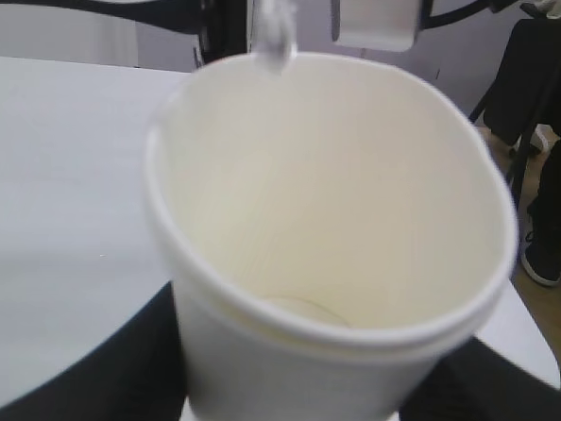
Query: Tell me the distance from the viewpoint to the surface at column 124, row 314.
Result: 11.0 inches.
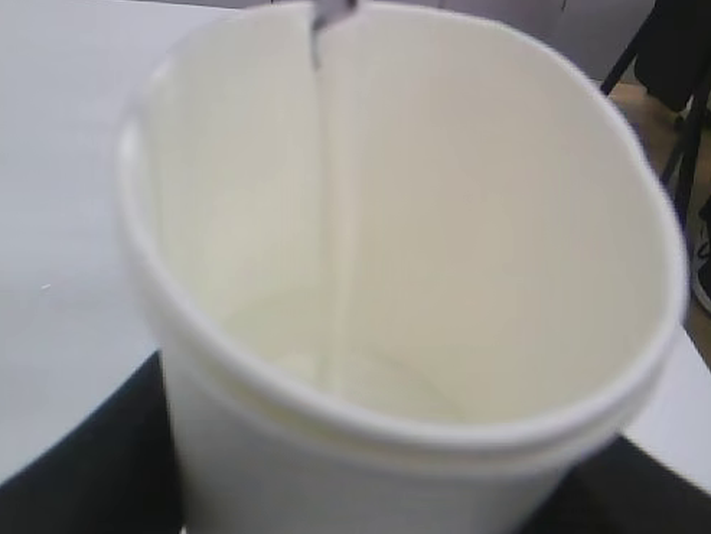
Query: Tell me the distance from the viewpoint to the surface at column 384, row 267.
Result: 5.1 inches.
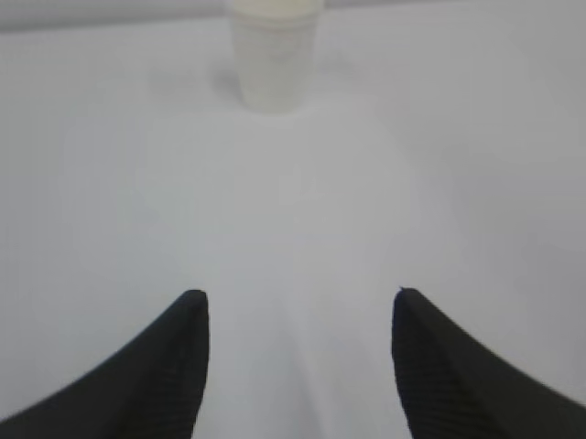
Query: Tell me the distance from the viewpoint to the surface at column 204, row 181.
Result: 12.9 inches.
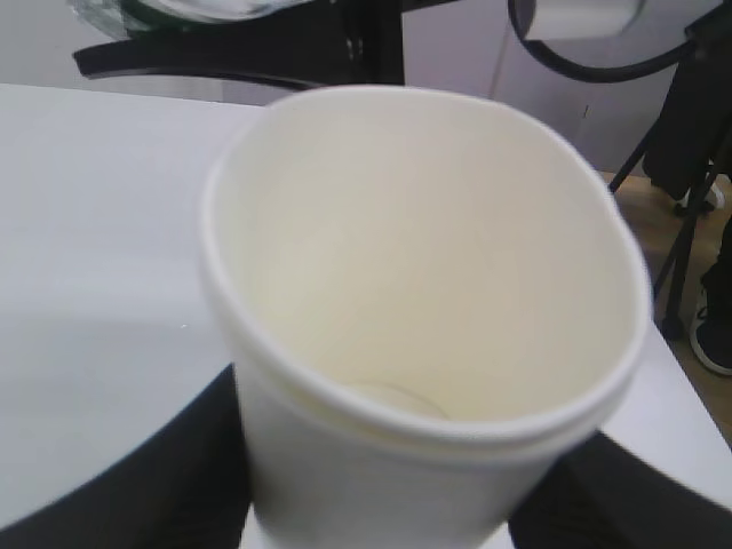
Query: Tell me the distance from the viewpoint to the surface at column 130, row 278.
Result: 13.5 inches.
